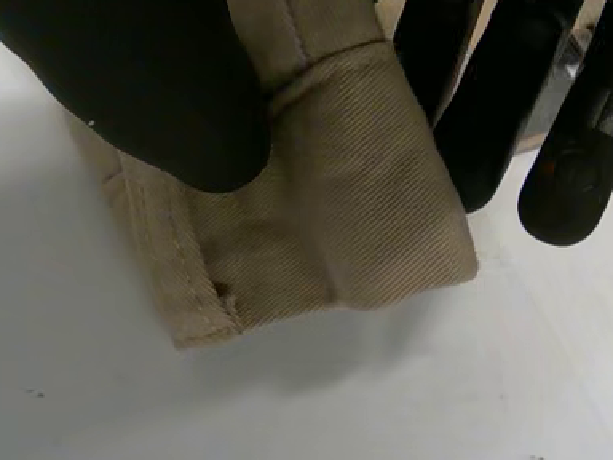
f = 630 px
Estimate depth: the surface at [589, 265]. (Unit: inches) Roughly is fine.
9

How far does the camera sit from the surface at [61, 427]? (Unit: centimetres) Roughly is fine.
12

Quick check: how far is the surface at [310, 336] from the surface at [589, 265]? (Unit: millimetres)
120

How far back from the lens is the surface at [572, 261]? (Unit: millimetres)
215

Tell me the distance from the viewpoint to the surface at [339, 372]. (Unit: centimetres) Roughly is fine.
15

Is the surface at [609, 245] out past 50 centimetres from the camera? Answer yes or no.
No

